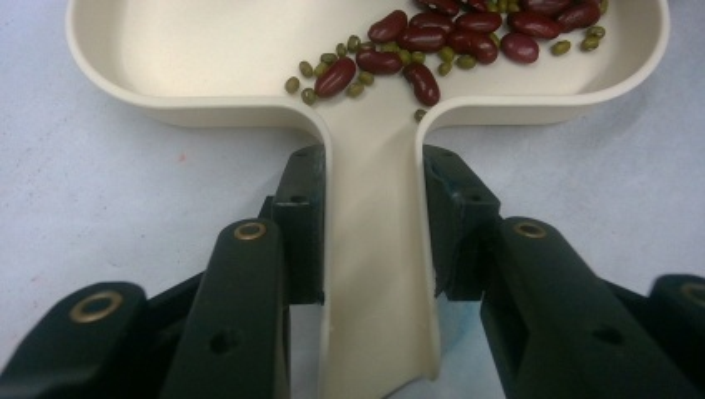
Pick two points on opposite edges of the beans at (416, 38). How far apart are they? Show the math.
True size: about 1.4 cm
Edges: (400, 38), (444, 40)
Size in the image = sqrt((444 - 400)^2 + (40 - 38)^2) = 44 px
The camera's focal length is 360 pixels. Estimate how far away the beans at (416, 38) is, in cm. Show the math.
Depth = focal length * true size / size in the image = 360 * 1.4 / 44 = 11.5 cm
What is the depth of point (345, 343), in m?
0.092
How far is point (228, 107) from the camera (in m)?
0.089
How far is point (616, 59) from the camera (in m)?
0.108
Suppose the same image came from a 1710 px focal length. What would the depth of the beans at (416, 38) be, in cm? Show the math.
Depth = focal length * true size / size in the image = 1710 * 1.4 / 44 = 54.4 cm
